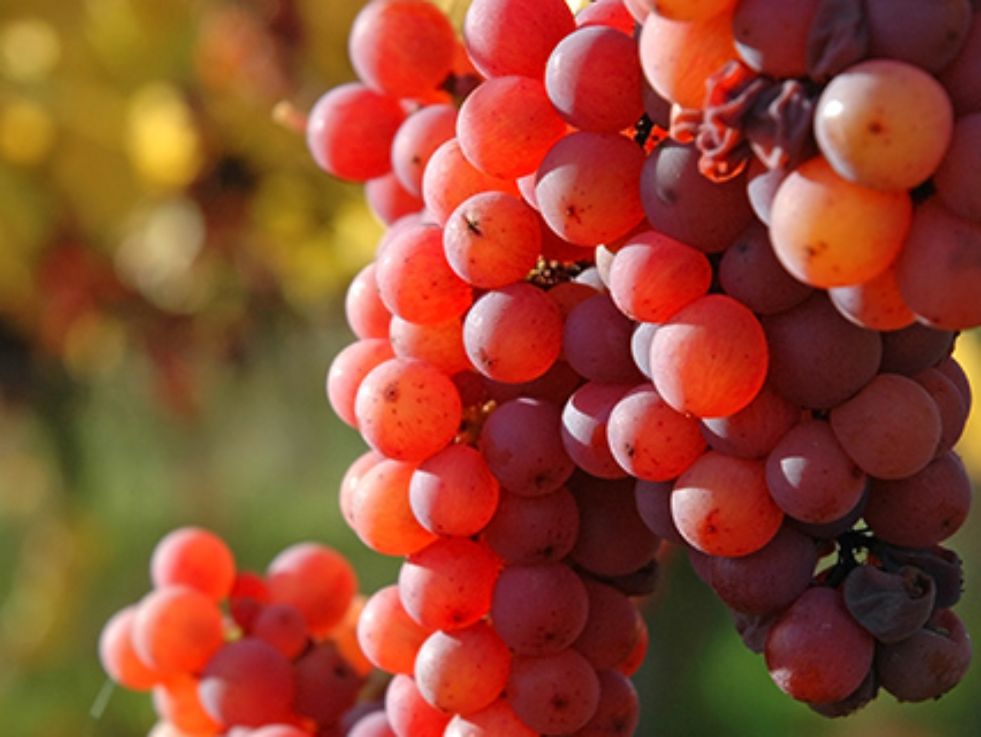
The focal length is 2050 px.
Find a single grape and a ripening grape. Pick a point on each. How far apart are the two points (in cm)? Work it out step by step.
Single grape: at (883, 125), depth: about 20.8 cm
Ripening grape: at (837, 226), depth: about 21.3 cm
Difference across the image: about 1.0 cm
Depth difference = 21.3 - 20.8 = 0.5 cm
Straight-line distance = sqrt(difference across the image^2 + depth difference^2) = sqrt(1.0^2 + 0.5^2) = 1.1 cm
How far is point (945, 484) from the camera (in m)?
0.245
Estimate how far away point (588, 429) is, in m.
0.251
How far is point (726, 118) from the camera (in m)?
0.218
